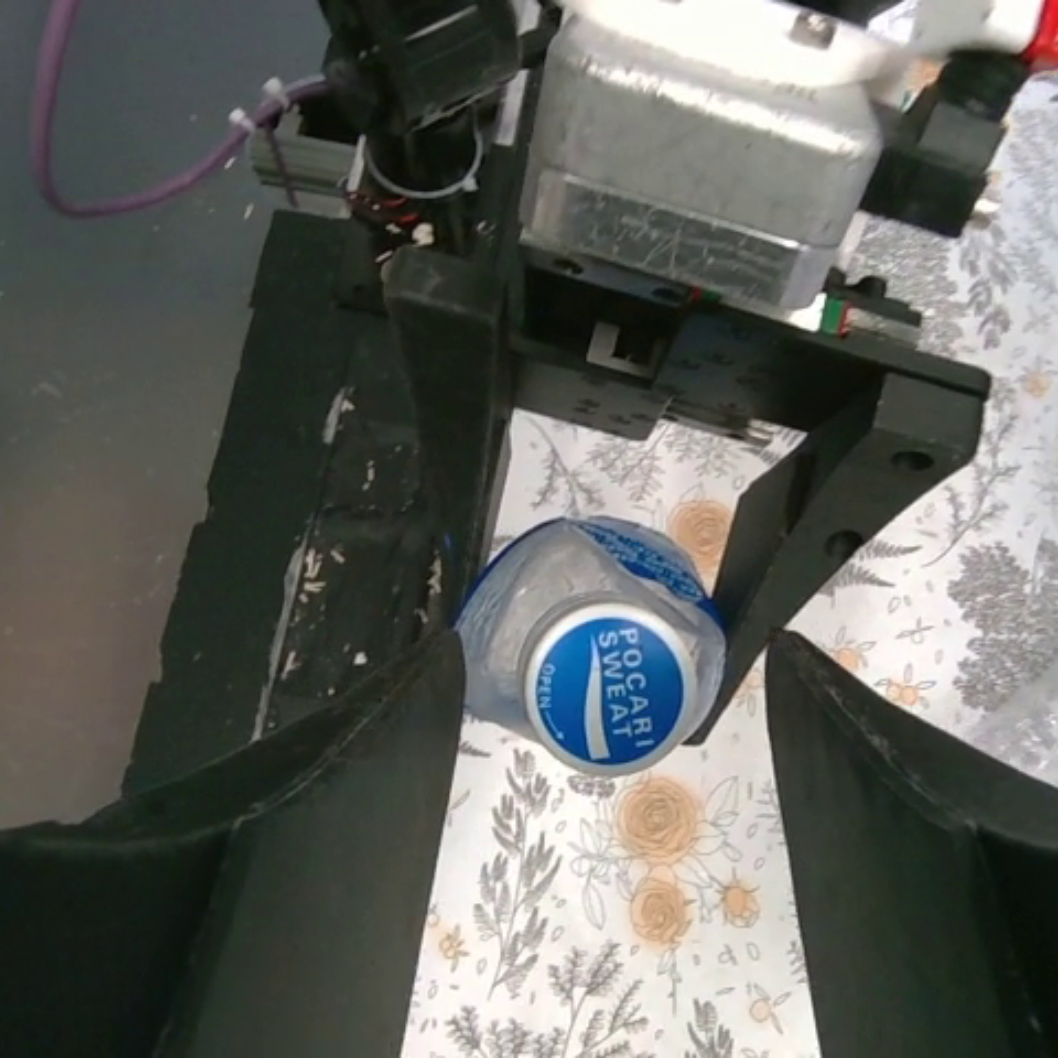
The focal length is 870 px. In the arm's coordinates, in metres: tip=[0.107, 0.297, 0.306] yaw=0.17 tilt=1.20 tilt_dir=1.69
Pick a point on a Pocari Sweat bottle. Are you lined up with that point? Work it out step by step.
Pocari Sweat bottle: at (589, 627)
Going straight down, the gripper lands at: (614, 650)
Offset right in the picture ~ -0.005 m
Offset up in the picture ~ 0.003 m
Picture right, in the arm's axes = (cos(yaw), sin(yaw)) = (cos(0.17), sin(0.17)) = (0.986, 0.169)
Picture up, in the arm's axes = (-sin(yaw), cos(yaw)) = (-0.169, 0.986)
Move = offset right * picture right + offset up * picture up = -0.005 * (0.986, 0.169) + 0.003 * (-0.169, 0.986) = (-0.005, 0.002) m
New position = tip + move = (0.107, 0.297) + (-0.005, 0.002) = (0.102, 0.299) m
Distance to move = sqrt((-0.005)**2 + 0.002**2) = 0.005 m
Lined up (within 0.02 m)? 0.005 < 0.02, so yes
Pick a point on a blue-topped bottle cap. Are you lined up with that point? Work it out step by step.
Blue-topped bottle cap: at (609, 673)
Going straight down, the gripper lands at: (614, 650)
Offset right in the picture ~ -0.001 m
Offset up in the picture ~ -0.004 m
Picture right, in the arm's axes = (cos(yaw), sin(yaw)) = (cos(0.17), sin(0.17)) = (0.986, 0.169)
Picture up, in the arm's axes = (-sin(yaw), cos(yaw)) = (-0.169, 0.986)
Move = offset right * picture right + offset up * picture up = -0.001 * (0.986, 0.169) + (-0.004) * (-0.169, 0.986) = (0.000, -0.004) m
New position = tip + move = (0.107, 0.297) + (0.000, -0.004) = (0.107, 0.293) m
Distance to move = sqrt(0.000**2 + (-0.004)**2) = 0.004 m
Lined up (within 0.02 m)? 0.004 < 0.02, so yes
